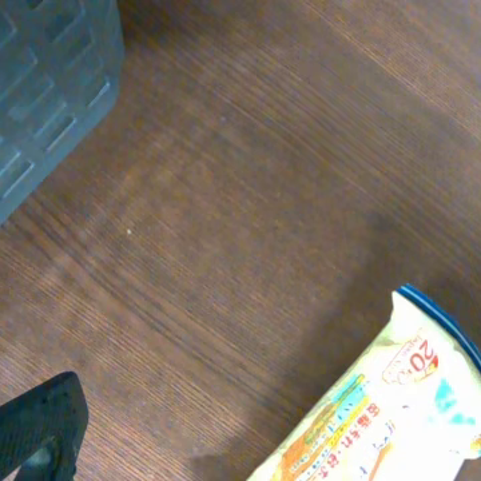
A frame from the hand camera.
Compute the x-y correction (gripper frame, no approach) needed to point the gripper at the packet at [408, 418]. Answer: Right 6.7 centimeters and down 14.5 centimeters
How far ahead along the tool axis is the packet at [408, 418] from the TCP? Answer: 12.2 centimeters
